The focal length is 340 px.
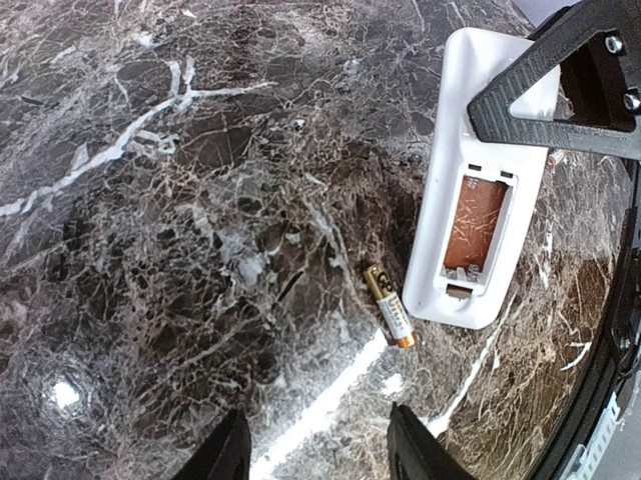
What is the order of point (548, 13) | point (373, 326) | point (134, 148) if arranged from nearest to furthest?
1. point (134, 148)
2. point (373, 326)
3. point (548, 13)

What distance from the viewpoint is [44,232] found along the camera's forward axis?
0.12m

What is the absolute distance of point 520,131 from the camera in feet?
0.34

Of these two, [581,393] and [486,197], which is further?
[581,393]

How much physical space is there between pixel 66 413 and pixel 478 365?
0.22 meters

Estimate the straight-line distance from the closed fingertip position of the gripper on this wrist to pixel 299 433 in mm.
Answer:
60

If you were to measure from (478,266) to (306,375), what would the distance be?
9.2 cm

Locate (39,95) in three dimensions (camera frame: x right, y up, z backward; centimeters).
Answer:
(-13.9, 7.5, -12.6)

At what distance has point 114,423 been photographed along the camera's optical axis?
11.6 centimetres

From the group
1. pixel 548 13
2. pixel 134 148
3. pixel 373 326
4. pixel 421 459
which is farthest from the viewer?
pixel 548 13

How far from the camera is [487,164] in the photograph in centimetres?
11.8

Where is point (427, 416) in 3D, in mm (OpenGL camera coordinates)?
(62, -94, -162)

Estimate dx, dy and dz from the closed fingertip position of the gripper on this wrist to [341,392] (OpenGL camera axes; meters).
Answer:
(0.011, -0.017, -0.058)

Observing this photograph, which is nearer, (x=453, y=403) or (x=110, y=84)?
(x=110, y=84)

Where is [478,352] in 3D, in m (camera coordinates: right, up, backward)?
(0.098, -0.065, -0.179)

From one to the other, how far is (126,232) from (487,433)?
0.23 metres

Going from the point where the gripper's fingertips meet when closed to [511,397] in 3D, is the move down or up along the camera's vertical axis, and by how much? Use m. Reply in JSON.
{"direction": "down", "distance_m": 0.048}

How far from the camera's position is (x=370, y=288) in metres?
0.16

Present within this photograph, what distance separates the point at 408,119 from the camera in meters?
0.19

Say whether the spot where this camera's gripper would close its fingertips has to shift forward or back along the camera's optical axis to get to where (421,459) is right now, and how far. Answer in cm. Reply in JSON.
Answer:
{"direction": "back", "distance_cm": 3.0}

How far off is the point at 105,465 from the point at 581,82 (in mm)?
272

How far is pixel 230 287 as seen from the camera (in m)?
0.14

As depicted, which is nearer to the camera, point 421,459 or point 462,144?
point 421,459

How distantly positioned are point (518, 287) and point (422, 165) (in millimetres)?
105

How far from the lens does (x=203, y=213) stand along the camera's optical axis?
145mm

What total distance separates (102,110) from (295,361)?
0.493 ft

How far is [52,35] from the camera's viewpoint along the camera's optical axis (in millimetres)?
131
